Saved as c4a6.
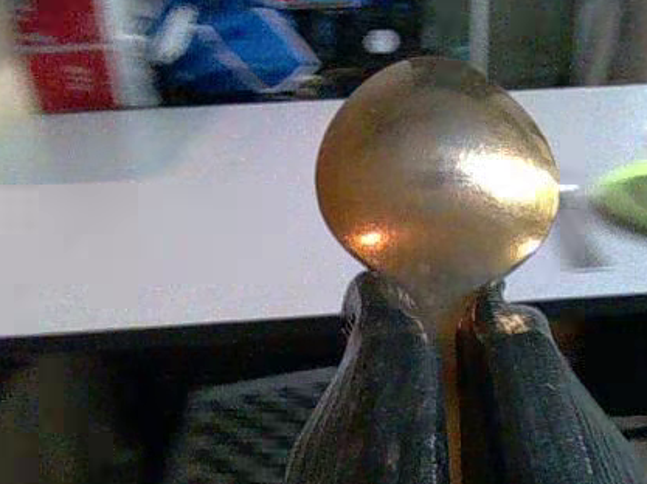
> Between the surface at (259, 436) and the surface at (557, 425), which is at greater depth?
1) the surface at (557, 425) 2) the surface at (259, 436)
2
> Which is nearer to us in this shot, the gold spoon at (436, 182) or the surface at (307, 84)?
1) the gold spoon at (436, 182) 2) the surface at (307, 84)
1
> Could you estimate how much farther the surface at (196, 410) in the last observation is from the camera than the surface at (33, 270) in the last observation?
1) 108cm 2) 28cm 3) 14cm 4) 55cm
4
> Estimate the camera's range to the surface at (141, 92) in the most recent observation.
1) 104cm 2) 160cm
1
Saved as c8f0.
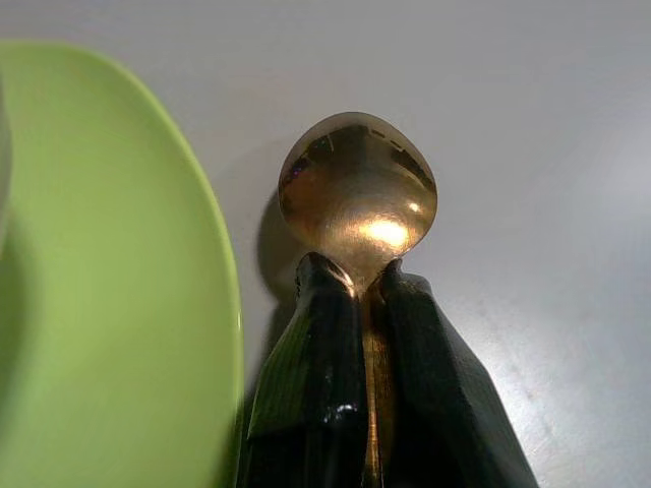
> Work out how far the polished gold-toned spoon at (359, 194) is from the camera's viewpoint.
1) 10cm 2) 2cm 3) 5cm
1
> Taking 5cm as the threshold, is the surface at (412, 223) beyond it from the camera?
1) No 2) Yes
2
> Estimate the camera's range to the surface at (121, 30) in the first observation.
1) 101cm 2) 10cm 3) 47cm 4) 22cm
1
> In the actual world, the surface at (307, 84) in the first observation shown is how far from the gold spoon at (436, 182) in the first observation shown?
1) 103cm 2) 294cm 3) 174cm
1
